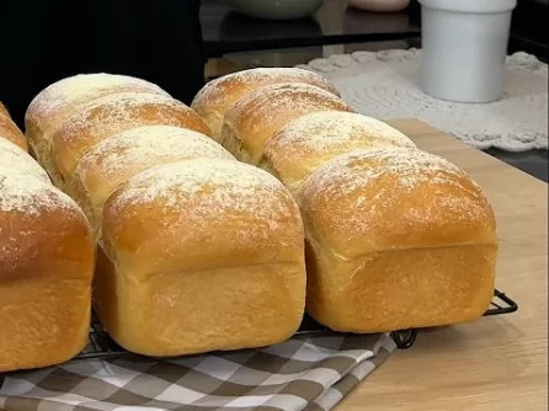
<question>How far do you reckon the white lace placemat seen at <459, 119> is from the point at <207, 219>?</question>
<answer>680 millimetres</answer>
<question>How far does the camera sit from the white lace placemat seen at <459, 119>?</question>
<answer>1520 millimetres</answer>
<question>the point at <116, 110> vs the point at <184, 233>, which is further away</question>
<answer>the point at <116, 110></answer>
<question>I want to know how far the point at <207, 219> is from the camera.</question>
<answer>903 millimetres</answer>
<question>How far is the point at <25, 332> from me, looking through this camera?</question>
<answer>894 millimetres</answer>
<question>So how far is the point at <184, 233> from the point at <116, 110>?</question>
<answer>178 millimetres</answer>
